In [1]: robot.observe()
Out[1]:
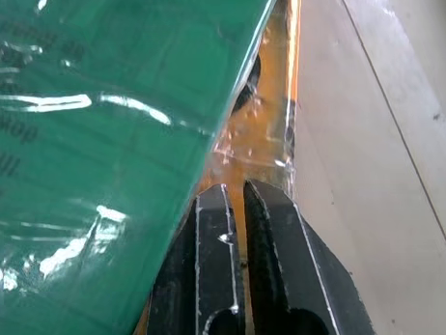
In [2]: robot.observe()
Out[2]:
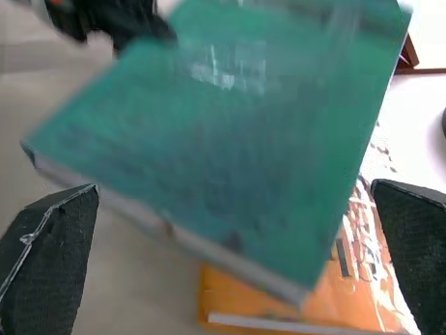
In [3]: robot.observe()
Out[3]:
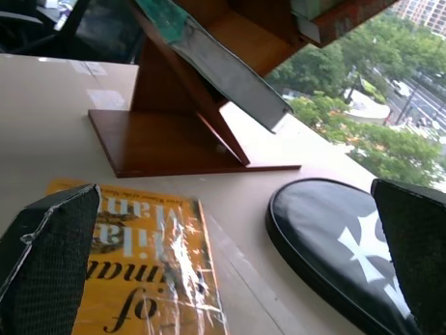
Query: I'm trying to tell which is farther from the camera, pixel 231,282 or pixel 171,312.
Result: pixel 231,282
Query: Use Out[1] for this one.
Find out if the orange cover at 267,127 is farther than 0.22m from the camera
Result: no
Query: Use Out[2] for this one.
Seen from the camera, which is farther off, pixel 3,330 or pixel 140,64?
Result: pixel 140,64
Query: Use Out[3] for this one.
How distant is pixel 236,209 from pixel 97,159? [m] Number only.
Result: 0.171
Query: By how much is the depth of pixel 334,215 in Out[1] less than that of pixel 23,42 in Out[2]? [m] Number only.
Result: 0.275
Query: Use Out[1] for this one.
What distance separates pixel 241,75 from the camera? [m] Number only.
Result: 0.086
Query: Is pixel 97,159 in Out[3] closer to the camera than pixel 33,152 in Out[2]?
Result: no
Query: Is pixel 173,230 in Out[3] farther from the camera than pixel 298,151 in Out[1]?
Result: yes
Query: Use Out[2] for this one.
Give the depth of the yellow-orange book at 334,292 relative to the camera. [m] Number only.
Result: 0.213
